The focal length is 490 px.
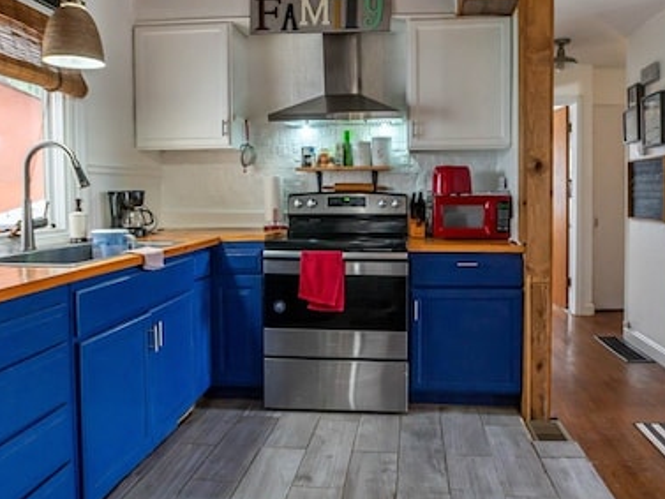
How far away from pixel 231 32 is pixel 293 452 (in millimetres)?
2429

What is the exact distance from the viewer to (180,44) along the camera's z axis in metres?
3.08

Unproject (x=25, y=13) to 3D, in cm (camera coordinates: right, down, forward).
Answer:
(-137, -108, 228)

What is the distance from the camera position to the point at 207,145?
3.13m

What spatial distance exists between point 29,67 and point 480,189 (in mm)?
2507

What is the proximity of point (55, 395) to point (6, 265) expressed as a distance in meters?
0.52

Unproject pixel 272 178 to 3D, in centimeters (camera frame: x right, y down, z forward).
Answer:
(-37, -46, 318)

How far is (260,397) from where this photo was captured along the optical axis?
2.96 metres

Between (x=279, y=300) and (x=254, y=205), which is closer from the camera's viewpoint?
(x=279, y=300)

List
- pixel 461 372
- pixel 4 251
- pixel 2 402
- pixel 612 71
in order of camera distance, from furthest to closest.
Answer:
pixel 612 71 → pixel 461 372 → pixel 4 251 → pixel 2 402

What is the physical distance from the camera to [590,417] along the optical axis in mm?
2560

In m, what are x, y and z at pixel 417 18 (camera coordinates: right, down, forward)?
(0.52, -1.41, 2.85)

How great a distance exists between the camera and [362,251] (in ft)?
8.53

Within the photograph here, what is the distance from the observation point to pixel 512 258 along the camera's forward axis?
255cm

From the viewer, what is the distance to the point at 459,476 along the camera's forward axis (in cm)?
209

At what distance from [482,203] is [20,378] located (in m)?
2.24

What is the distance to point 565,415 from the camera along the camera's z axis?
2591 millimetres

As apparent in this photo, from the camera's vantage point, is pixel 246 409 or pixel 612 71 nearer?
pixel 246 409

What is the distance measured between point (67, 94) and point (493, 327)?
2.52 meters

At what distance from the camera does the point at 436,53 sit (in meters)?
2.85

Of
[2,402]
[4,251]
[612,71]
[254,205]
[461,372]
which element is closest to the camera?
[2,402]

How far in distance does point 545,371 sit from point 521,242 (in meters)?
0.67
